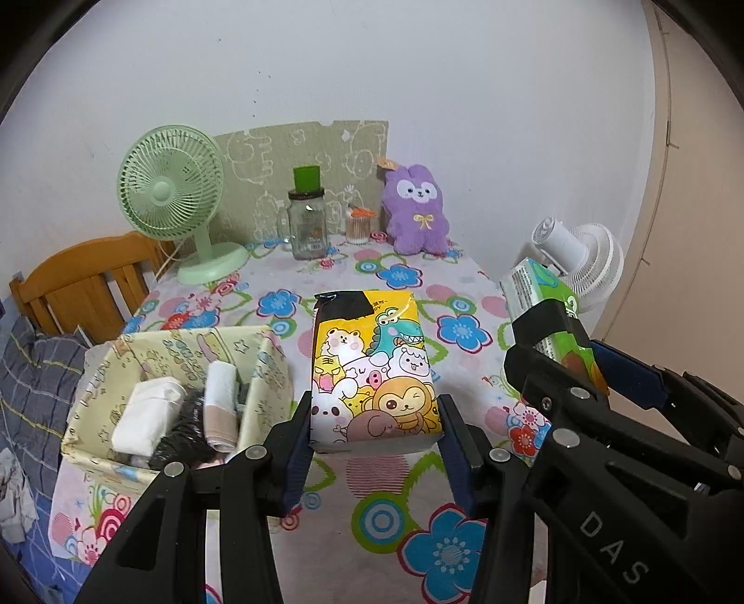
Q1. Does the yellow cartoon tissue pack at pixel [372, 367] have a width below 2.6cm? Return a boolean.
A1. False

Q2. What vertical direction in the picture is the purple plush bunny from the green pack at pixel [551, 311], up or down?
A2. up

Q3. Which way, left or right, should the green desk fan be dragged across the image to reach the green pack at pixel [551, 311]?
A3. right

